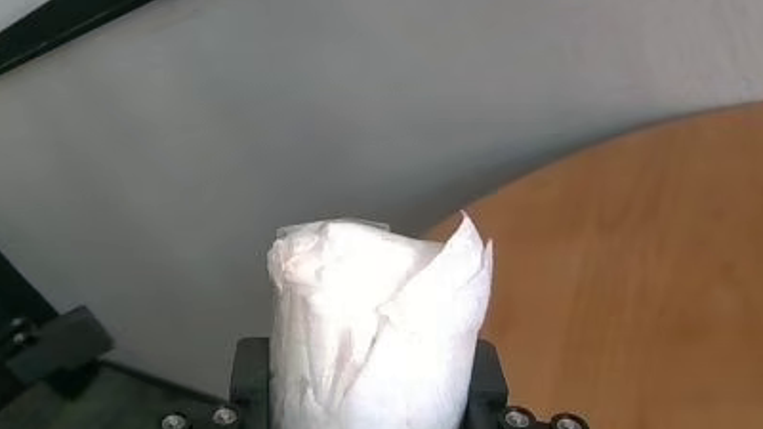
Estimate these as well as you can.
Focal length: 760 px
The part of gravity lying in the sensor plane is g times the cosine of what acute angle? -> around 28°
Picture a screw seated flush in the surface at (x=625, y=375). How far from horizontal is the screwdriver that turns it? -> around 90°
